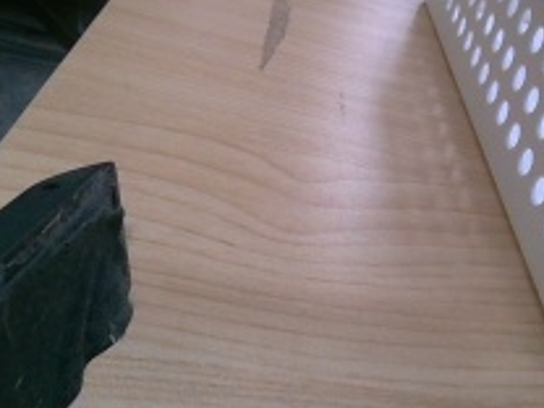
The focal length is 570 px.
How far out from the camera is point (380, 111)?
23.1 cm

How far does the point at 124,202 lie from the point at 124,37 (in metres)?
0.10

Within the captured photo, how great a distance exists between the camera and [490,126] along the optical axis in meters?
0.21

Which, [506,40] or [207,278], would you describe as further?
[506,40]

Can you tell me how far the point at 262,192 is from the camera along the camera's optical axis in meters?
0.18

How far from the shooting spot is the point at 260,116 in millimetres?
212

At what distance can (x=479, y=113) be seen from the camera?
0.23 m

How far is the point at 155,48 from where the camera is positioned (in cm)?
23.2

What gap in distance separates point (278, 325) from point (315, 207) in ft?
0.15

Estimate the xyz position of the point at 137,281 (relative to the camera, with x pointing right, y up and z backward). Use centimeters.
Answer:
(-3.3, -1.9, -14.9)

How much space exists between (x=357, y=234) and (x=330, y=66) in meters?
0.10

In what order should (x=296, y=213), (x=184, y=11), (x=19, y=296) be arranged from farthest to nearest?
1. (x=184, y=11)
2. (x=296, y=213)
3. (x=19, y=296)

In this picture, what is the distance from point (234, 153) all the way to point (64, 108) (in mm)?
57

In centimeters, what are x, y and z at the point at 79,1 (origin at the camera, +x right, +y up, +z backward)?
(-41.9, 44.7, -128.1)

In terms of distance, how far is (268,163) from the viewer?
7.60 inches

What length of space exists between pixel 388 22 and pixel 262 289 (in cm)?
20.1

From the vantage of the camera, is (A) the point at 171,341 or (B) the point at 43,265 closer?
(B) the point at 43,265

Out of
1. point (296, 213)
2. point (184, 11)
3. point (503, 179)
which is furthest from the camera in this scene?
point (184, 11)

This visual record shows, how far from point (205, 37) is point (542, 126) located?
144 mm

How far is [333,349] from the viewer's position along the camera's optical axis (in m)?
0.14

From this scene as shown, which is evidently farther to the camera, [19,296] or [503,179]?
[503,179]

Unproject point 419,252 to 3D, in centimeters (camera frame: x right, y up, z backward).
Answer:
(4.6, -1.5, -17.5)

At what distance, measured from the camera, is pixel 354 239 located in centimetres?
17.4
